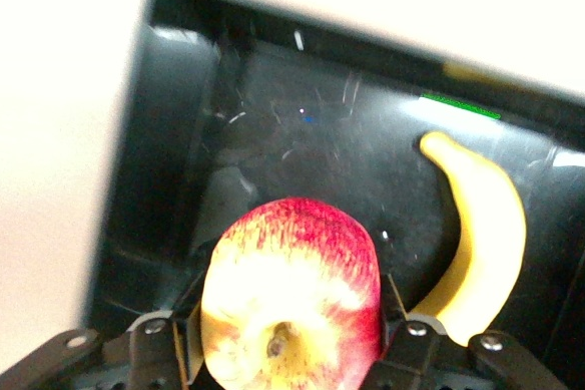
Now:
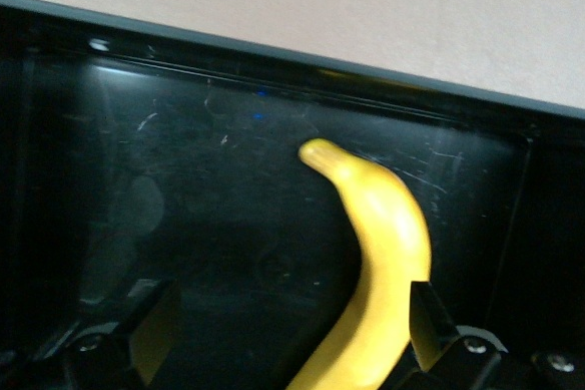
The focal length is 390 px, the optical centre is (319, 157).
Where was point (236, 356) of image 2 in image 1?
hidden
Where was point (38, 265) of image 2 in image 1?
[194, 208]
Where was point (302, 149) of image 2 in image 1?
[423, 139]
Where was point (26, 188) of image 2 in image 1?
[196, 145]
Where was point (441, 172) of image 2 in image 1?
[535, 174]
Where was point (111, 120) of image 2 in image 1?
[269, 98]
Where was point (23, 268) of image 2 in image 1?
[183, 208]
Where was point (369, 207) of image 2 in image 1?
[476, 192]
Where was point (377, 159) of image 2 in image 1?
[480, 156]
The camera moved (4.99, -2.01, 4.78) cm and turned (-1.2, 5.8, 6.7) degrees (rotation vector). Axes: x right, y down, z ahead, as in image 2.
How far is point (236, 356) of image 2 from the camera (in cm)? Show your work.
In image 1: hidden, so can't triangulate
Estimated depth: about 24.6 cm
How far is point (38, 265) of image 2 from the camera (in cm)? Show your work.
In image 1: (194, 208)
Lens distortion: small
Without the rotation = (194, 208) rotated by (1.2, -5.8, -6.7) degrees = (156, 219)
Shift in x = 156 - 38 = 118 px
Pixels from centre = 156 - 319 = -163 px
Depth = (focal length * move right - pixels from centre * move ahead) / shift = (390 * 4.99 - (-163) * 4.78) / 118 = (1946.1 - (-779.14)) / 118 = 2725.24 / 118 = 23.1 cm
